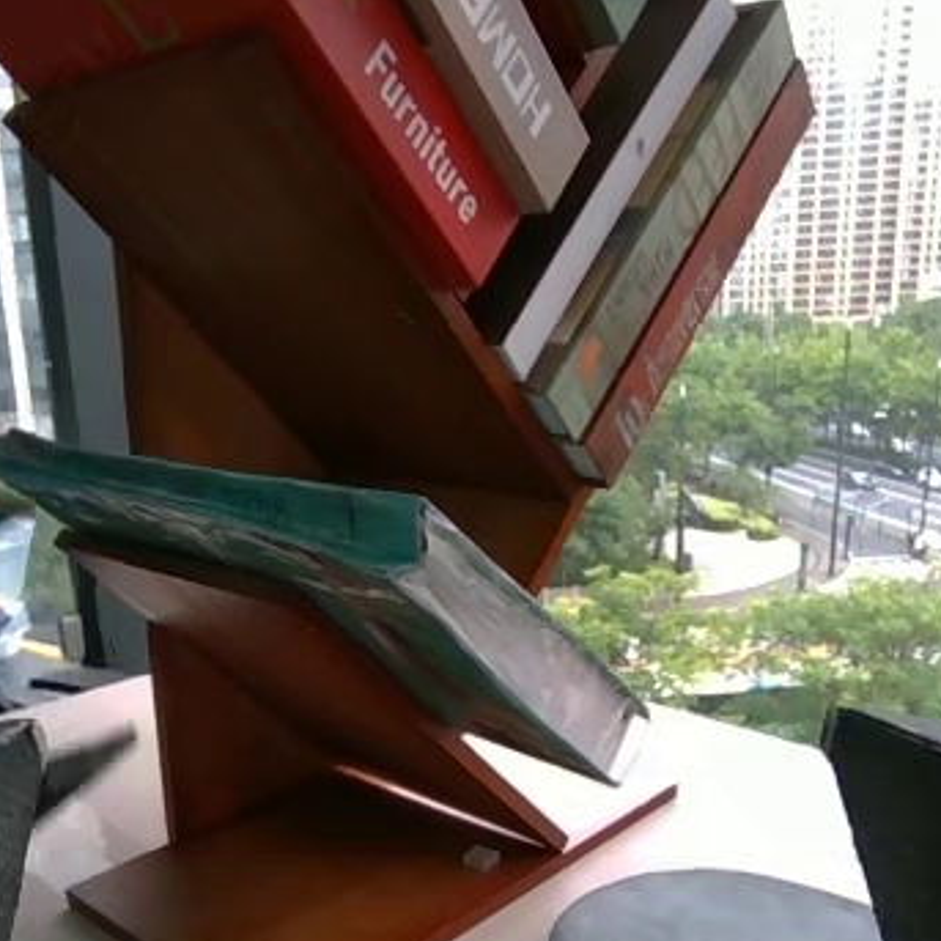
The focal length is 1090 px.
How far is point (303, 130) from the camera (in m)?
0.345
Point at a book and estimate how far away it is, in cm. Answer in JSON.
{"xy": [344, 563], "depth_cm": 29.1}
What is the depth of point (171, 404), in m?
0.496
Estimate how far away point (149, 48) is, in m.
0.358
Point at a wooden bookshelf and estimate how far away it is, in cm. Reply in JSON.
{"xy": [286, 772], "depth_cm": 56.9}
